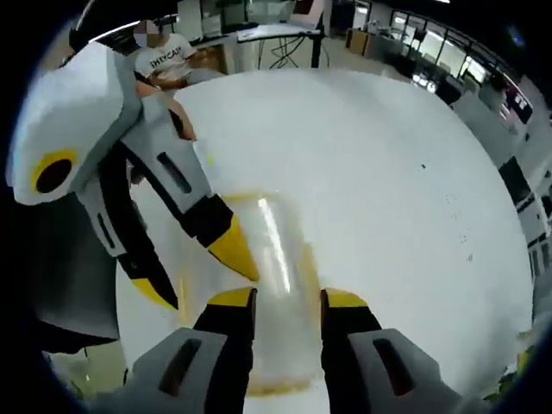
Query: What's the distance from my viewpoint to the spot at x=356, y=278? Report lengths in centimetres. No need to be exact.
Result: 20 cm
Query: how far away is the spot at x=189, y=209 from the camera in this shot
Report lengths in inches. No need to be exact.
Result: 3 in
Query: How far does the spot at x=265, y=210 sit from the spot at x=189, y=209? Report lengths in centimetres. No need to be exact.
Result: 15 cm
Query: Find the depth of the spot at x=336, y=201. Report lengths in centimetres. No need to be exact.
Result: 25 cm
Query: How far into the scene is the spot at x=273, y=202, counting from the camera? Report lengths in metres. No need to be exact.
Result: 0.25 m
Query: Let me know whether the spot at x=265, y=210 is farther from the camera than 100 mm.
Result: Yes
